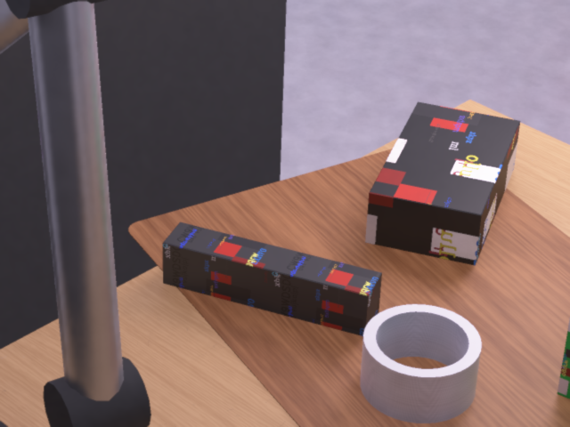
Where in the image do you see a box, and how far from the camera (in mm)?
(272,277), 1349 mm

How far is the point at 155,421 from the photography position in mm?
1246

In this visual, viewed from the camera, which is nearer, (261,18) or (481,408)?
(481,408)

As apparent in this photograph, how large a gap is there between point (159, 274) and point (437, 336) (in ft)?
0.882

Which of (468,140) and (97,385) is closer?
(97,385)

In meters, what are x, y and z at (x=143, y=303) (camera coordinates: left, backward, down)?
(0.125, -1.376, 0.080)

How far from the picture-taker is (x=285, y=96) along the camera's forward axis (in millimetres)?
3409

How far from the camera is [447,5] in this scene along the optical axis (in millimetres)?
3818

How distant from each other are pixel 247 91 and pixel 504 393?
710 mm

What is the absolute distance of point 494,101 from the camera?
134.64 inches

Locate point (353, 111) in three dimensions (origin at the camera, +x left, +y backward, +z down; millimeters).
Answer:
(-147, -3363, -220)

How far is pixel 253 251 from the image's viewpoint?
136.8cm

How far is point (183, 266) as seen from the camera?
4.529ft

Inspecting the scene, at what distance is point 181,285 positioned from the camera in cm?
139.3

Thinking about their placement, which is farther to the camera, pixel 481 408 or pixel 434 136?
pixel 434 136

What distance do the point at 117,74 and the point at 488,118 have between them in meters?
0.422

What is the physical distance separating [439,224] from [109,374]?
0.458 meters

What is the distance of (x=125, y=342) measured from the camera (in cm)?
133.0
